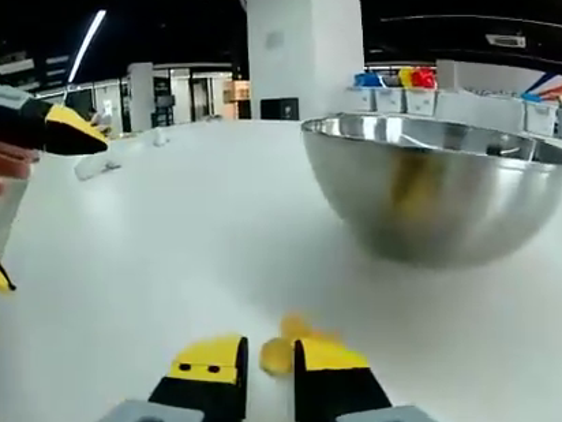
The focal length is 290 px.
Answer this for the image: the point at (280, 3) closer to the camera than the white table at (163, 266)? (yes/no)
no
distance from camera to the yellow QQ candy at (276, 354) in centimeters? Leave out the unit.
12.3
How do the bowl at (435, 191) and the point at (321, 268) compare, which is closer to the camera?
bowl at (435, 191)
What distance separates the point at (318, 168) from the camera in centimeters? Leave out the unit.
16.0
